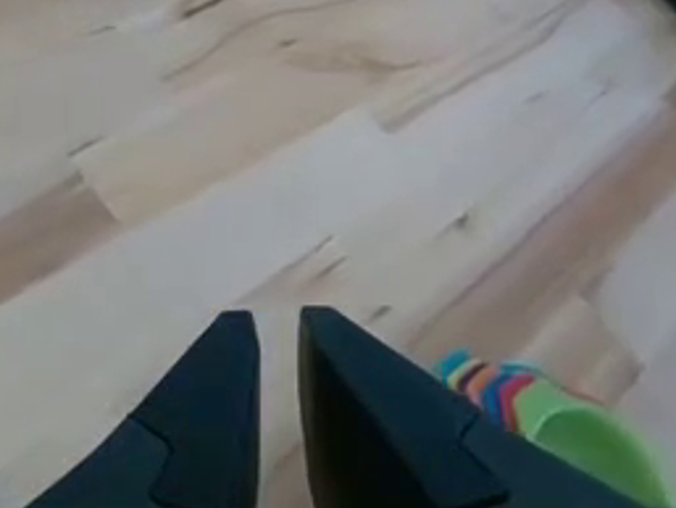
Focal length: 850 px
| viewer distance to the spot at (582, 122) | 501 mm |
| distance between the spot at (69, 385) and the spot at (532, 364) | 202 mm |
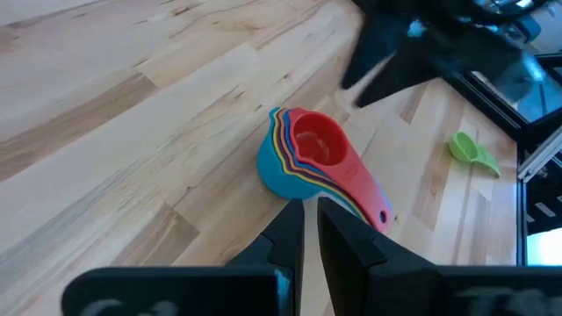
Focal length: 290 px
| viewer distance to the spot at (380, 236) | 73 mm |
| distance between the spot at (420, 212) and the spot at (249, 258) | 368 mm |
